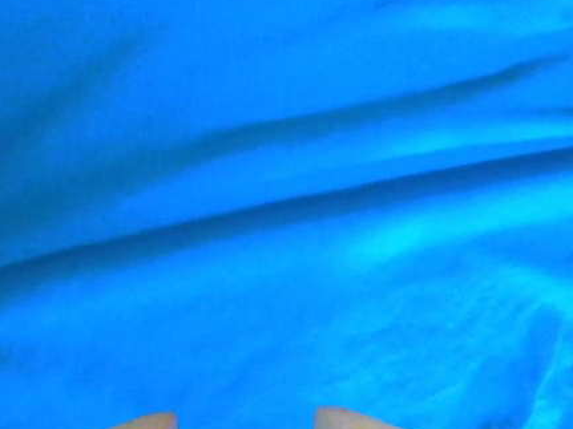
- Which is nearest the camera out of the surface at [334, 142] and the surface at [17, 16]?
- the surface at [17, 16]
- How far apart are the surface at [17, 16] and the surface at [245, 189] in real space, point to point? Write numbers in words.
- eight centimetres
- What depth would a depth sensor at the camera report for the surface at [286, 129]? Write numbers in words.
- seventeen centimetres
- need distance the surface at [230, 238] to the surface at [330, 304]
Write numbers in words.
- five centimetres
- Distance of the surface at [226, 334] from the lens? Write numbers in words.
- sixteen centimetres
- Straight-line distance, the surface at [334, 142] to the surface at [286, 129]? Write numbers in words.
- two centimetres
- How far does the surface at [330, 304] lie from the point of view of this shot? Write numbers in words.
- eighteen centimetres
